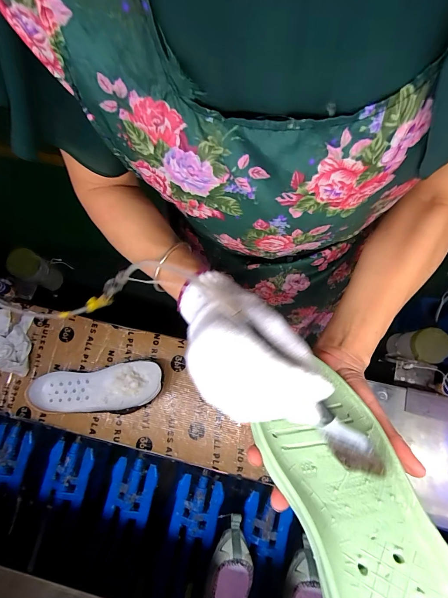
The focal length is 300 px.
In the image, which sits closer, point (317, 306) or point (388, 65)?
point (388, 65)

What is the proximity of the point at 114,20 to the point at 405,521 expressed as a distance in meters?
0.344

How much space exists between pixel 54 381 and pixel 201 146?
0.566 meters

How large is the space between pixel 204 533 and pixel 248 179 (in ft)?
2.087

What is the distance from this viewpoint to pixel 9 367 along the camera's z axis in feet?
1.940

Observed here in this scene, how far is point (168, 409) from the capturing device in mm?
588

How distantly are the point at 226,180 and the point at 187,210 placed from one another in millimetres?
55

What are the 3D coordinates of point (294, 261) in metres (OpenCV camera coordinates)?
(0.089, -0.044, 0.374)

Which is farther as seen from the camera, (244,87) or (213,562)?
(213,562)

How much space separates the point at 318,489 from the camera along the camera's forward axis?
0.704 ft

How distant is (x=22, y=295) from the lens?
0.692m

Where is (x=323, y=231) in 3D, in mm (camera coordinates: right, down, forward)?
(87, -57, 265)

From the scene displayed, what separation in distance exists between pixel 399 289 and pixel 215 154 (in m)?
0.239

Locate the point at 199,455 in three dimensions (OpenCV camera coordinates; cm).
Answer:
(-4.7, 30.7, 55.9)

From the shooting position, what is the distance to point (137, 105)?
0.187 m

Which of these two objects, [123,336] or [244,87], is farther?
[123,336]

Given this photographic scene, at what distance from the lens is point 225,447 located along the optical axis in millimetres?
561

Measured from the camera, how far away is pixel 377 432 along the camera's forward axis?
0.788 feet

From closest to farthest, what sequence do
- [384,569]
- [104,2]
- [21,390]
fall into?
[104,2], [384,569], [21,390]

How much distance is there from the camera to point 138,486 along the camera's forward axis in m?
0.575

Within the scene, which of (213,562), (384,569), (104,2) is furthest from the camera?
(213,562)

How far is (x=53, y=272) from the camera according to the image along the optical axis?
31.31 inches

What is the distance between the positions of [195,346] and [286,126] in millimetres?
154
